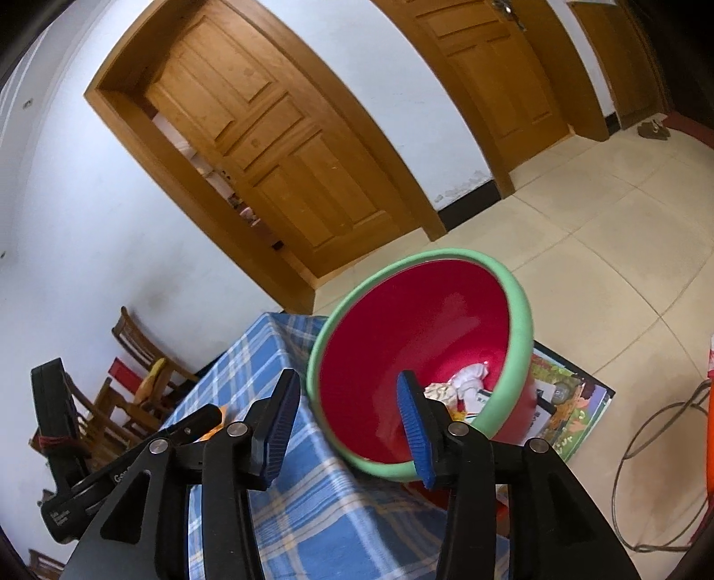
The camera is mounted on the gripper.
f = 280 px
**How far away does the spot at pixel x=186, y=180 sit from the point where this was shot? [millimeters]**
about 1124 mm

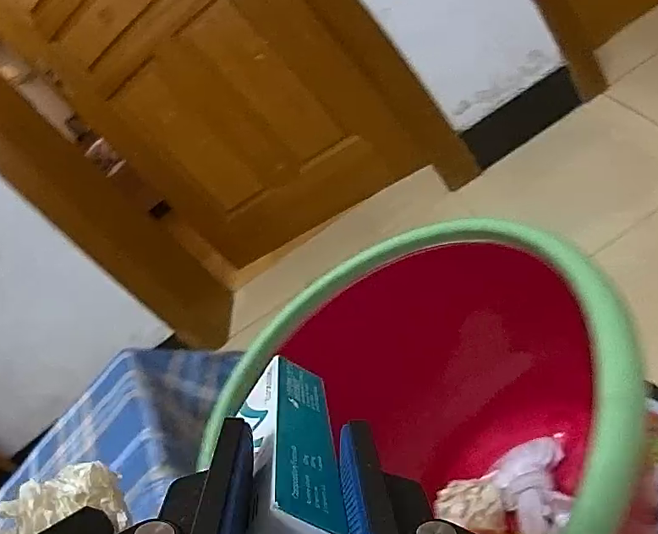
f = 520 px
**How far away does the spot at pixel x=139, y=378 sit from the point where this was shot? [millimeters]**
about 408 mm

